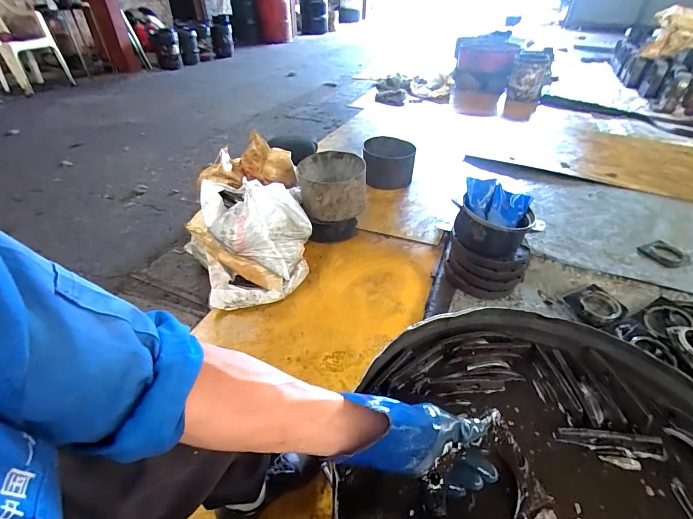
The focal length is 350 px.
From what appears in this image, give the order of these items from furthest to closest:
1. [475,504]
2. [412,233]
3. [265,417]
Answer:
[412,233] → [475,504] → [265,417]

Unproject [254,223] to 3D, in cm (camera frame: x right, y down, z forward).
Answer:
(-31.9, -12.3, 122.6)

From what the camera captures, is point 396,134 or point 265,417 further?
point 396,134

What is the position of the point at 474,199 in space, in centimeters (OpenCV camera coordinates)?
(42.5, -19.9, 117.9)

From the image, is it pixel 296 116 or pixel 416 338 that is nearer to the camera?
pixel 416 338

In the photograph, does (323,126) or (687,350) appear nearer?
(687,350)

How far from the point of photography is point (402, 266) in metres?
1.383

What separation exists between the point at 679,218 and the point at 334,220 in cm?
154.2

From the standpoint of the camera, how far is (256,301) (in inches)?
47.51

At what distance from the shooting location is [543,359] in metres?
0.609

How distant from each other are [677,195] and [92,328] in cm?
235.4

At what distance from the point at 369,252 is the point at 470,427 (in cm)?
108.2

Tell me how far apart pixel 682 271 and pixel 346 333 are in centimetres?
130.2

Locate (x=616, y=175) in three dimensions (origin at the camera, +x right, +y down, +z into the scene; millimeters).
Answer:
(1449, -449, 1922)

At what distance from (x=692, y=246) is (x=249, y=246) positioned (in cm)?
177.0

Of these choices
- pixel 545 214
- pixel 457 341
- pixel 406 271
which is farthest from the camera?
pixel 545 214

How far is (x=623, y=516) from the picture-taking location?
449 millimetres

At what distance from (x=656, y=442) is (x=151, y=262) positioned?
148.6 cm

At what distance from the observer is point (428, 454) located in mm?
416

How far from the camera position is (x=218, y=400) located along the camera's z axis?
342 mm

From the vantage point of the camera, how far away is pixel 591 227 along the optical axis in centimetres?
159.5

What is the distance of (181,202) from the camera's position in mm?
1706

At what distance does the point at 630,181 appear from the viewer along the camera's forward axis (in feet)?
6.078
